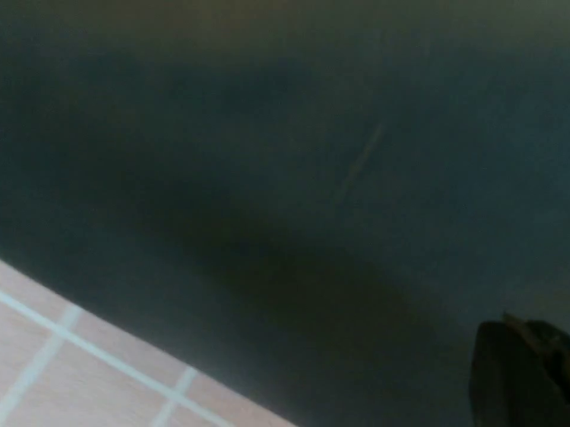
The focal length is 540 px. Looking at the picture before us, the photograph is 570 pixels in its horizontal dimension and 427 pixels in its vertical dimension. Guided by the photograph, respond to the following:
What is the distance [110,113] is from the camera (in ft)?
0.64

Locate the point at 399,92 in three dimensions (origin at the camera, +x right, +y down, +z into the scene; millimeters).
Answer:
(38, -41, 180)

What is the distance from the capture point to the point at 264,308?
0.636ft

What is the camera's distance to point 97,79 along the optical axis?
19.5 centimetres

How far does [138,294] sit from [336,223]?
0.252ft

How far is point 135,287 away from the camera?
7.87 inches

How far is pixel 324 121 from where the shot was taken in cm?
18.5

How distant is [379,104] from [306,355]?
92mm

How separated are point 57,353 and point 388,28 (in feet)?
0.55

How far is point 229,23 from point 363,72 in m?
0.05

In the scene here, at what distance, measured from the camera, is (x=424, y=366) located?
186 mm

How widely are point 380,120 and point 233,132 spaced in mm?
51

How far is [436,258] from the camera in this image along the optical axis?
18.3cm

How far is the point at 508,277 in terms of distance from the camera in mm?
179

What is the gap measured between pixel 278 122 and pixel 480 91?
0.07 meters

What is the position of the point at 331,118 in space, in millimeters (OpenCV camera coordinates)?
(16, -33, 184)

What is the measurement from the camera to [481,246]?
18.0 cm

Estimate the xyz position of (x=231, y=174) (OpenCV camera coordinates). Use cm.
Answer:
(-1.9, -1.4, 19.1)
